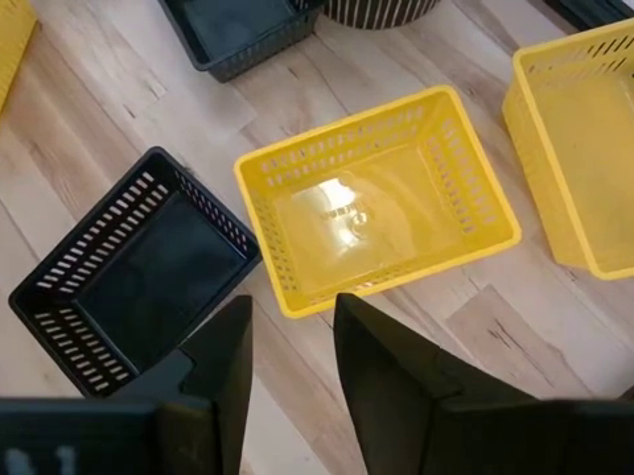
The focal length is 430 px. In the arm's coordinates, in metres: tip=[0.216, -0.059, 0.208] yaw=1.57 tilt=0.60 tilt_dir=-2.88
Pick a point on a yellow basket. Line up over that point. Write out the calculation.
Yellow basket: at (375, 198)
Where the gripper would land: (322, 329)
Error right in the picture ≈ 0.044 m
Error up in the picture ≈ 0.098 m
Picture right, in the arm's axes = (cos(yaw), sin(yaw)) = (cos(1.57), sin(1.57)) = (0.001, 1.000)
Picture up, in the arm's axes = (-sin(yaw), cos(yaw)) = (-1.000, 0.001)
Move = error right × picture right + error up × picture up = 0.044 × (0.001, 1.000) + 0.098 × (-1.000, 0.001) = (-0.098, 0.044) m
Target = tip + move = (0.216, -0.059) + (-0.098, 0.044) = (0.118, -0.015) m
Distance to move = √((-0.098)² + 0.044²) = 0.107 m
Lined up before moving (within 0.02 m)? 0.107 ≥ 0.02, so no
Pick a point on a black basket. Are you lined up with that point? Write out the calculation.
Black basket: at (138, 269)
Where the gripper would land: (322, 329)
Error right in the picture ≈ -0.145 m
Error up in the picture ≈ 0.048 m
Picture right, in the arm's axes = (cos(yaw), sin(yaw)) = (cos(1.57), sin(1.57)) = (0.001, 1.000)
Picture up, in the arm's axes = (-sin(yaw), cos(yaw)) = (-1.000, 0.001)
Move = error right × picture right + error up × picture up = -0.145 × (0.001, 1.000) + 0.048 × (-1.000, 0.001) = (-0.048, -0.145) m
Target = tip + move = (0.216, -0.059) + (-0.048, -0.145) = (0.168, -0.204) m
Distance to move = √((-0.048)² + (-0.145)²) = 0.153 m
Lined up (within 0.02 m)? 0.153 ≥ 0.02, so no
